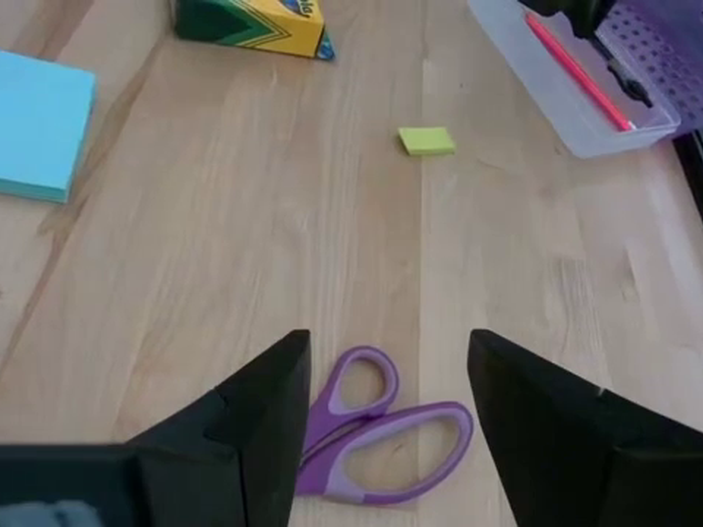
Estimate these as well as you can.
left or right: gripper position relative to the tiny yellow eraser at pixel (x=426, y=141) in the image?
=> Left.
Using the scissors at pixel (x=322, y=480) as the baseline, is the yellow-green crayon box at pixel (x=258, y=24) farther from the camera or closer to it?
=> Farther.
Can you tell me if the tiny yellow eraser at pixel (x=426, y=141) is right or left of the yellow-green crayon box at pixel (x=258, y=24) in this shot?
=> Right.
